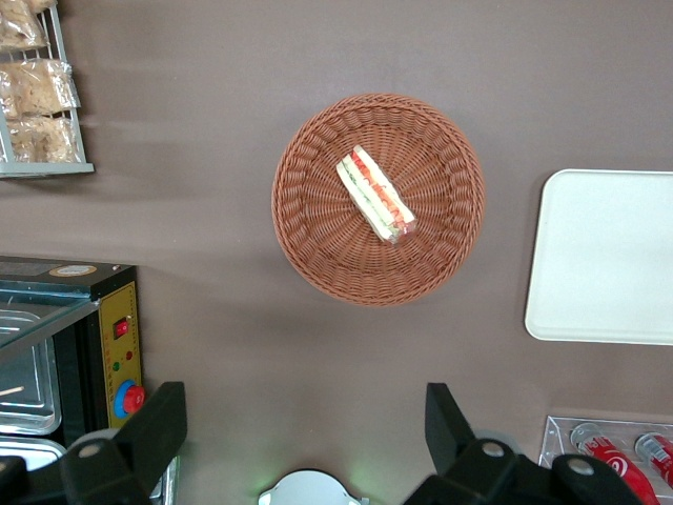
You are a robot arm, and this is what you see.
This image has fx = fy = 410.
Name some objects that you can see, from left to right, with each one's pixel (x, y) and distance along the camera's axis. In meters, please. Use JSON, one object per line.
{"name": "clear plastic container", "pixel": [29, 396], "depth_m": 0.613}
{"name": "packaged bread", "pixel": [34, 139], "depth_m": 0.577}
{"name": "packaged bread", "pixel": [40, 86], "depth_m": 0.571}
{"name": "gray wire rack", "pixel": [48, 19], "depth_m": 0.576}
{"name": "black toaster oven", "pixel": [70, 355], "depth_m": 0.557}
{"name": "brown wicker basket", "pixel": [433, 166], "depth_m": 0.587}
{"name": "red soda can", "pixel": [588, 439], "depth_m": 0.658}
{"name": "white rectangular tray", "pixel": [603, 269], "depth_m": 0.618}

